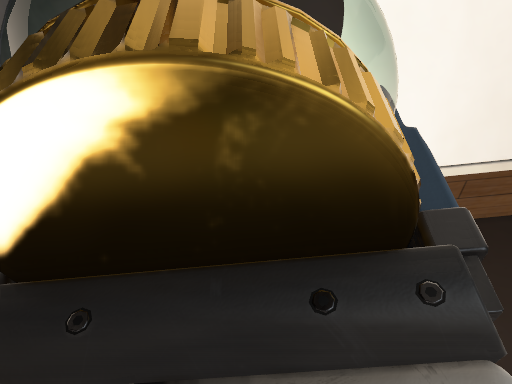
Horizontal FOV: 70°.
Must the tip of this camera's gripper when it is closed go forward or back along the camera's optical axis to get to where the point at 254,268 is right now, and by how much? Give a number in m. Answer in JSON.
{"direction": "back", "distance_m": 0.062}

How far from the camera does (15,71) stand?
0.05 meters

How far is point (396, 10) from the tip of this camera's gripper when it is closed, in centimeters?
30.3

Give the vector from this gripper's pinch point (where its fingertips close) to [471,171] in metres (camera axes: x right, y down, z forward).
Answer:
(0.314, -0.012, 0.388)

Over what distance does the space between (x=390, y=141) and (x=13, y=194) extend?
5.4cm

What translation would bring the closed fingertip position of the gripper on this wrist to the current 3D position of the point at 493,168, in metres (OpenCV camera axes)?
(0.343, -0.016, 0.385)

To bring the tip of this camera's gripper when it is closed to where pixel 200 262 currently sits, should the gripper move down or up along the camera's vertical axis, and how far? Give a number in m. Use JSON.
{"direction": "down", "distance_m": 0.030}

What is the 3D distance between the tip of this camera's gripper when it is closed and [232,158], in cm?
8.2

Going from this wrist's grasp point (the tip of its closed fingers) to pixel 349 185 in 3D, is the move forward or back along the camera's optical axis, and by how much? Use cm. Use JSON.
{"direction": "back", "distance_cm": 7.5}

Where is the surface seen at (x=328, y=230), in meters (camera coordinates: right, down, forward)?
(0.013, 0.007, 0.063)

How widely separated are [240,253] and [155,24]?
0.133ft

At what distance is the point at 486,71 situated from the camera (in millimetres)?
400

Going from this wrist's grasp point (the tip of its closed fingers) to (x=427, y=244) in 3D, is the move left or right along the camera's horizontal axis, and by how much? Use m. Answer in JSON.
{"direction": "right", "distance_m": 0.044}

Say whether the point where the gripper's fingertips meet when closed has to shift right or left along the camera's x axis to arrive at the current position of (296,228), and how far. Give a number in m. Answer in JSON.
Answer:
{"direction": "right", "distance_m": 0.016}

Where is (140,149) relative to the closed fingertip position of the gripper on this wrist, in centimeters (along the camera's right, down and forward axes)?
(-0.6, 1.1, -8.2)

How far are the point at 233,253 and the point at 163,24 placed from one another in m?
0.04

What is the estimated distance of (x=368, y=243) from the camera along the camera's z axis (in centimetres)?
6.7

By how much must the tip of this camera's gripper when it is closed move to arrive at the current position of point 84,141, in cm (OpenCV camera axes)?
(-1.2, 1.0, -8.3)

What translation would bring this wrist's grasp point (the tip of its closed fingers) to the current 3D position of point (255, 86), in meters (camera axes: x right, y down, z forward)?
(0.009, 0.005, -0.089)

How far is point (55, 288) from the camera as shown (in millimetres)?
70
